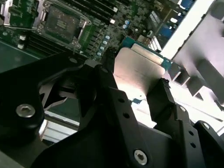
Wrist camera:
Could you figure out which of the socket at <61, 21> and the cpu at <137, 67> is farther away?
The socket.

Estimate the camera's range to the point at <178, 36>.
200 millimeters.

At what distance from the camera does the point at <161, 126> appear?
114 millimeters.

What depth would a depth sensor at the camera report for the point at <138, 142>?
67 millimeters.

